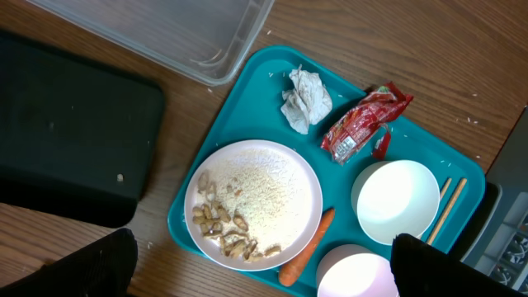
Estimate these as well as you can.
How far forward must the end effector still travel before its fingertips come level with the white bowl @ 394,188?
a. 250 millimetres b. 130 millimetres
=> a. 250 millimetres
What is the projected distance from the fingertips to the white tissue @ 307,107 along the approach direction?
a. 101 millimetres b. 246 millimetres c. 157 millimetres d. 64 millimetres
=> b. 246 millimetres
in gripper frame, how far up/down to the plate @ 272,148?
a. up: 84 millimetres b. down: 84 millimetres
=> b. down: 84 millimetres
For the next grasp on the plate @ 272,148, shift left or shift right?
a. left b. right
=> b. right
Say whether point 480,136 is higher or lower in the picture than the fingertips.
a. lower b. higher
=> b. higher
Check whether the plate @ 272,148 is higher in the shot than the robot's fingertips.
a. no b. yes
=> b. yes
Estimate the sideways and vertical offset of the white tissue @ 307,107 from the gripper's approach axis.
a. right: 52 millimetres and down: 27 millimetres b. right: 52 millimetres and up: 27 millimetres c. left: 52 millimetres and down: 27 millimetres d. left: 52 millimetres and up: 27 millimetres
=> a. right: 52 millimetres and down: 27 millimetres
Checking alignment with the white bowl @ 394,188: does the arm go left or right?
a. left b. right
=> b. right
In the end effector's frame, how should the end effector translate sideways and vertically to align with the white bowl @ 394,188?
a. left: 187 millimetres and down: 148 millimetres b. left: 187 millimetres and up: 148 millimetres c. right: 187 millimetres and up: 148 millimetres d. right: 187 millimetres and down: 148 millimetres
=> d. right: 187 millimetres and down: 148 millimetres
